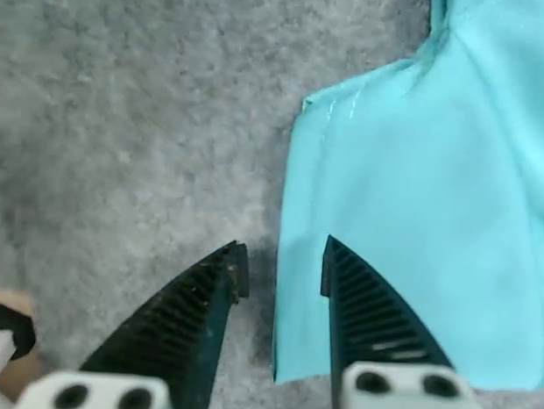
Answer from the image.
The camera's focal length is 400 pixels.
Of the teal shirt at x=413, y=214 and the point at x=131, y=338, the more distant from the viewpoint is the teal shirt at x=413, y=214.
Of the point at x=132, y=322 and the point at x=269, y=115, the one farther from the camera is the point at x=269, y=115.
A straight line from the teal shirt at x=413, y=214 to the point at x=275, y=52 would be 7 centimeters long.
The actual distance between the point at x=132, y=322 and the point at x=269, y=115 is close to 7 centimeters.
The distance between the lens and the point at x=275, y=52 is 12 centimeters.
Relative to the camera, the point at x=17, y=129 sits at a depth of 12 centimeters.
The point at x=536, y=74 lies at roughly 12 centimeters from the camera.
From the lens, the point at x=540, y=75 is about 12 centimeters away.
